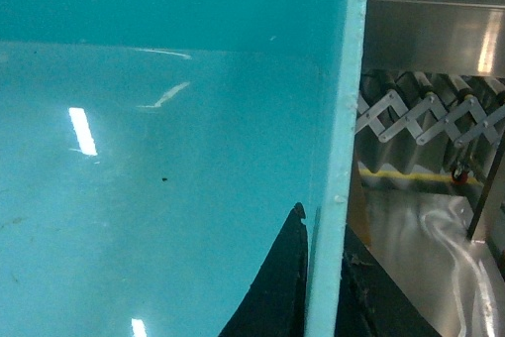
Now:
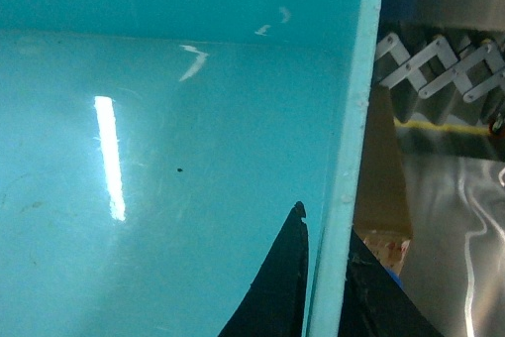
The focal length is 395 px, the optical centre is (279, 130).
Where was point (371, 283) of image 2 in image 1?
on the gripper
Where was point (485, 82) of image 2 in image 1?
[432, 128]
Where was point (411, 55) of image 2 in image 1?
[370, 105]
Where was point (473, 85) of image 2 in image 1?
[423, 130]
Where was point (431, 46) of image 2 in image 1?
[385, 98]
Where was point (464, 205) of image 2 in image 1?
[425, 237]
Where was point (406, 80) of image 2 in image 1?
[368, 127]
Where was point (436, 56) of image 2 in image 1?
[390, 107]
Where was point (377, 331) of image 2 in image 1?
on the gripper
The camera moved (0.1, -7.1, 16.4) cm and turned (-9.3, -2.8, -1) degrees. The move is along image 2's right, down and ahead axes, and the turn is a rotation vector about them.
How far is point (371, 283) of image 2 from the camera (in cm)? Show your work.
Same point in image 1: it moves with the camera, so can't triangulate
Estimated depth ≈ 7.3 cm
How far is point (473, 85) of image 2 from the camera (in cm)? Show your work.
Same point in image 1: (423, 130)
Lens distortion: small
Without the rotation = (423, 130) rotated by (9.3, 2.8, 1) degrees = (448, 67)
Disparity in x = 448 - 473 = -25 px
Pixels from centre = 448 - 279 = 169 px
Depth = (focal length · move right - pixels from centre · move ahead) / disparity = (395 · 0.1 - 169 · 16.4) / (-25) = (39.5 - 2771.6) / (-25) = -2732.1 / (-25) = 109.3 cm
